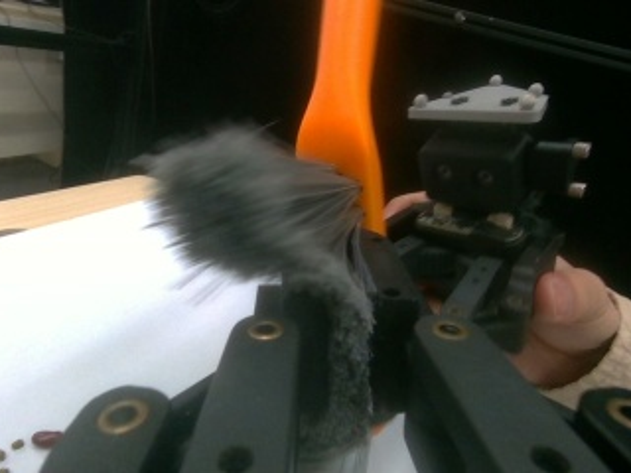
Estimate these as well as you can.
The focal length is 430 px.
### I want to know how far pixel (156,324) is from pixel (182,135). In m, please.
distance from pixel (156,324) to pixel (182,135) is roughly 1.111 metres

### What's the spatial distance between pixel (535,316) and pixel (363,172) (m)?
distance from pixel (535,316) to pixel (363,172) is roughly 0.103 metres

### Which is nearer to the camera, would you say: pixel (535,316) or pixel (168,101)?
Of the two, pixel (535,316) and pixel (168,101), the one nearest the camera is pixel (535,316).

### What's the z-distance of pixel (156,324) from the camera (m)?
The distance from the camera to pixel (156,324) is 0.333 metres.

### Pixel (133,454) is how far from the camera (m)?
From the viewpoint of this photo, pixel (133,454) is 0.052 metres away.

